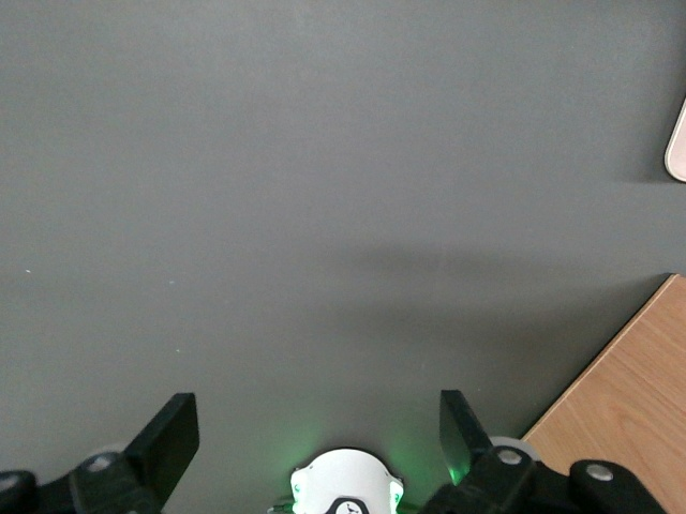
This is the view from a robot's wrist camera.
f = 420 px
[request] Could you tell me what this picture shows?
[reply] A black two-jawed gripper and a white device glowing green appear in front of a plain grey surface, with a wood-grain panel at the right and part of a pale rounded object at the right edge.
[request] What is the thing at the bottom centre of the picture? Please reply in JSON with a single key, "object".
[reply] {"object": "rounded white device with a green glow"}
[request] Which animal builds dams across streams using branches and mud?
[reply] The beaver
[request] camera to the surface at (101, 24) distance pls
Roughly is fine.
[reply] 488 mm.
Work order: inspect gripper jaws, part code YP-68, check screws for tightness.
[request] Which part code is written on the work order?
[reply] The part code is YP-68.
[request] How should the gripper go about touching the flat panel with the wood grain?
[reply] Approach it slowly and keep the hard jaws from scraping its surface or edge.
